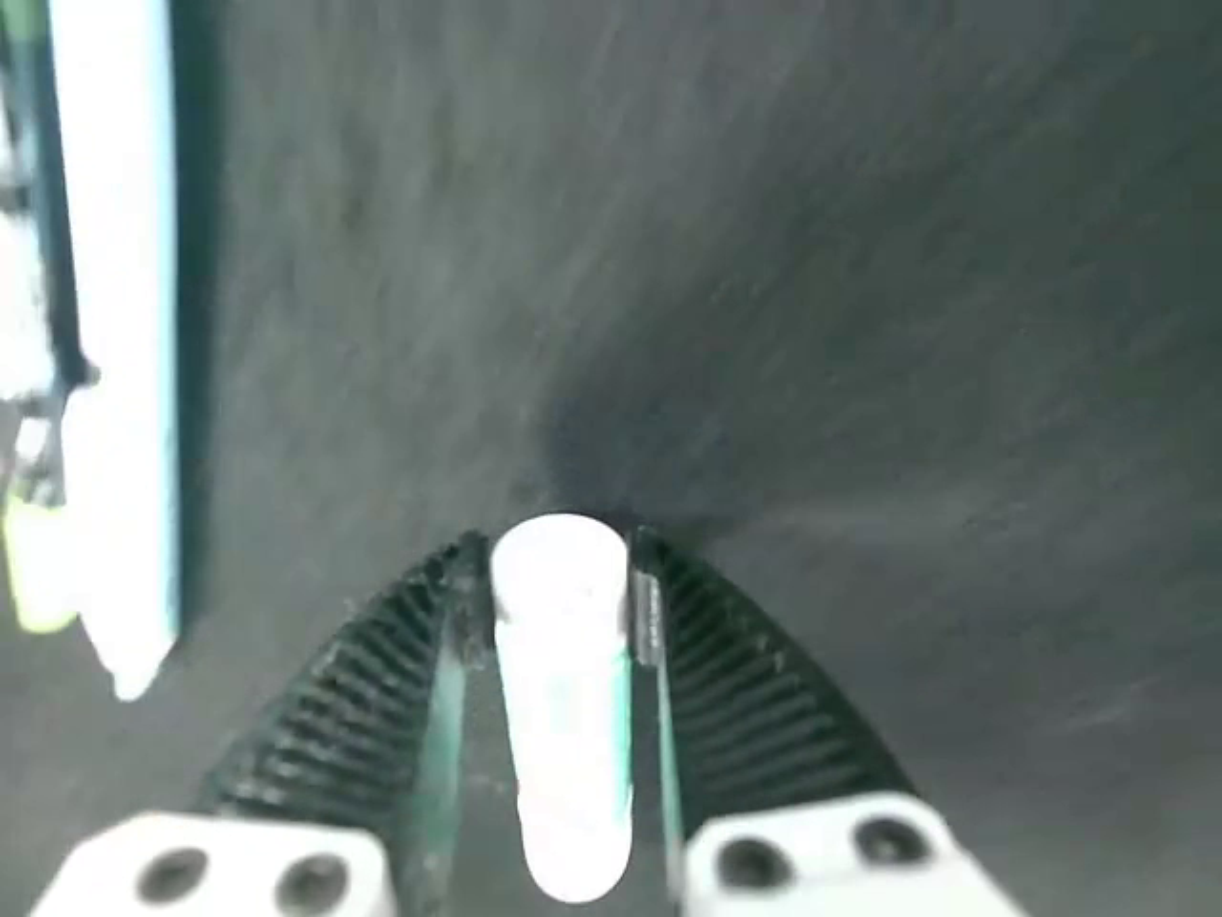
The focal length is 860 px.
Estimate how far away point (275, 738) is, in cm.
9.0
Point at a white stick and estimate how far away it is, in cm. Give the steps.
Pixel: (566, 726)
Edge pixels: (507, 709), (631, 707)
Span in the image = sqrt((631 - 507)**2 + (709 - 707)**2) = 124 px
Physical span ~ 1.9 cm
Depth = focal length * physical span / span in the image = 860 * 1.9 / 124 = 13.2 cm
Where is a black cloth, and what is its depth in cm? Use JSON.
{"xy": [860, 287], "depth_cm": 10.6}
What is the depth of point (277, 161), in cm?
10.5
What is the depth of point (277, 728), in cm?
9.2
